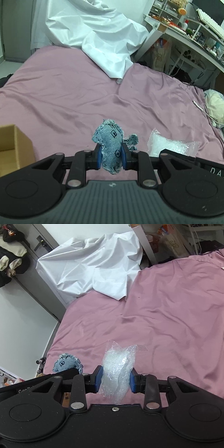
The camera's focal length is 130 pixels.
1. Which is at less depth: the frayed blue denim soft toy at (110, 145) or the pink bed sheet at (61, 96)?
The frayed blue denim soft toy sits closer.
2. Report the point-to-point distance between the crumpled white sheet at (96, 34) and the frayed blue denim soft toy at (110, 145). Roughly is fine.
Estimated: 61 cm.
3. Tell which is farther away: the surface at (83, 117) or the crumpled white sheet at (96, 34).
My answer is the crumpled white sheet at (96, 34).
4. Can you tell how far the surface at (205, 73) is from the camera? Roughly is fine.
103 cm from the camera.
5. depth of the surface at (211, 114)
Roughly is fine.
Around 47 cm.
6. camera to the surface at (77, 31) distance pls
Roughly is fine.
Estimated at 54 cm.
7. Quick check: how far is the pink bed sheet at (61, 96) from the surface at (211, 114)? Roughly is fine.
63 cm
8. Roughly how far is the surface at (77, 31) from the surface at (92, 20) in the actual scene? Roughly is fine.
About 14 cm apart.
